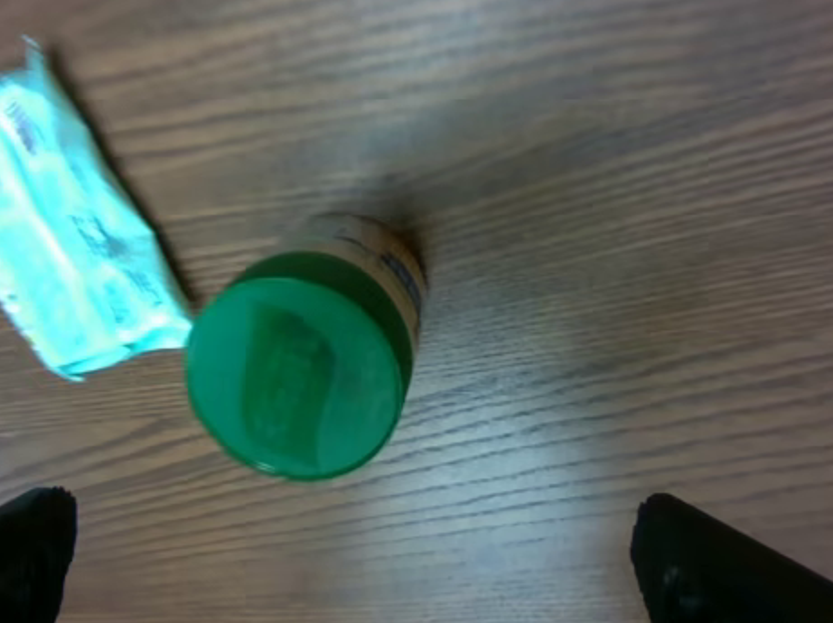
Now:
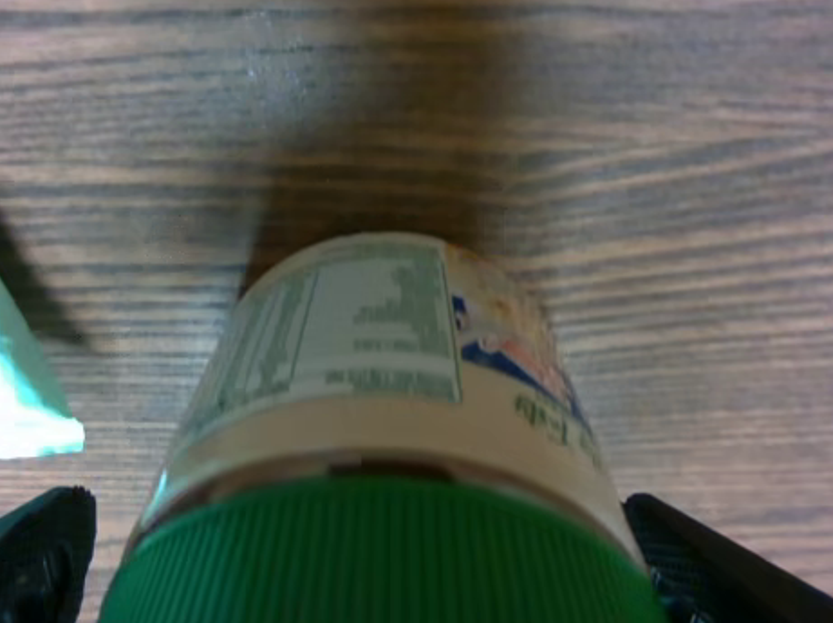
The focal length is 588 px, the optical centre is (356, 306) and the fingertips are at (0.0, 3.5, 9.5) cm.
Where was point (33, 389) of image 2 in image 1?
[180, 309]
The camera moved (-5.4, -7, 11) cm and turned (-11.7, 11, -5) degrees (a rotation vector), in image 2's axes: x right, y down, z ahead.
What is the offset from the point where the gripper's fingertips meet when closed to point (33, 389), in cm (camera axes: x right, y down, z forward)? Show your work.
Match in image 1: (180, 309)
Lens distortion: small
With the camera's turn undone = (180, 309) rotated by (11.7, -11, 5) degrees = (47, 160)
Shift in y = 160 - 389 = -229 px
Pixels from centre = 160 - 306 = -146 px
Depth = (focal length * move down - pixels from centre * move ahead) / shift = (588 * (-7) - (-146) * 11) / (-229) = (-4116 - (-1606)) / (-229) = -2510 / (-229) = 11.0 cm
Right of the camera = (x - centre x) * depth / focal length = (33 - 356) * 11.0 / 588 = -6.0 cm
Down from the camera = (y - centre y) * depth / focal length = (389 - 306) * 11.0 / 588 = 1.6 cm
From the fingertips = (right, down, depth) - fingertips = (-6.0, 1.6, 11.0) - (0.0, 3.5, 9.5) = (-6.0, -1.9, 1.5) cm
If I closed now, would that point be between the fingertips? no
